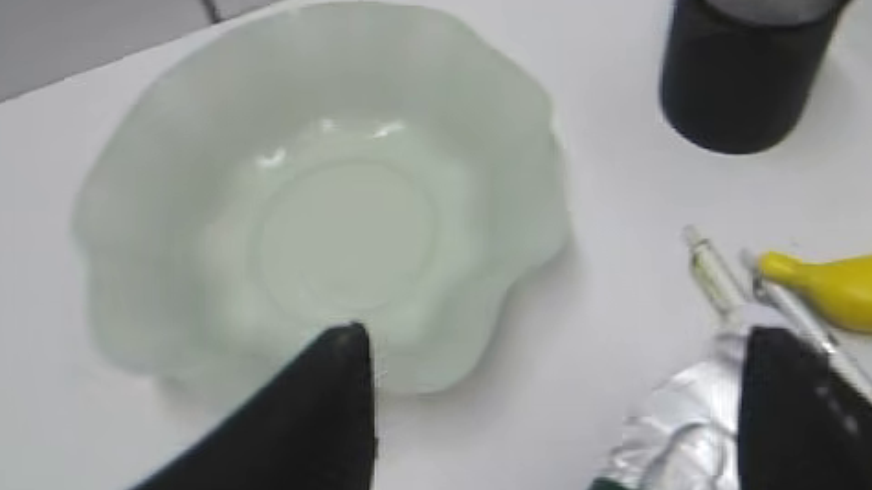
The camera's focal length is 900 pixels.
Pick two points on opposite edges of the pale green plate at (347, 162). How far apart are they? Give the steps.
Actual size: about 21.3 cm
Edges: (87, 178), (565, 209)
Size in pixels = sqrt((565 - 87)^2 + (209 - 178)^2) = 479 px
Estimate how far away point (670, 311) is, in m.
0.419
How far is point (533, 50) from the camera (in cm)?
51.0
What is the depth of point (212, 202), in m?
0.450
